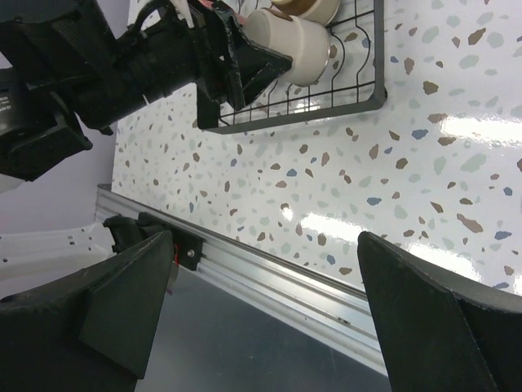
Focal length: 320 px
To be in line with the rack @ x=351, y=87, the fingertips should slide 11.4 centimeters to the right.
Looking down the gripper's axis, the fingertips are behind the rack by 31.1 centimeters.
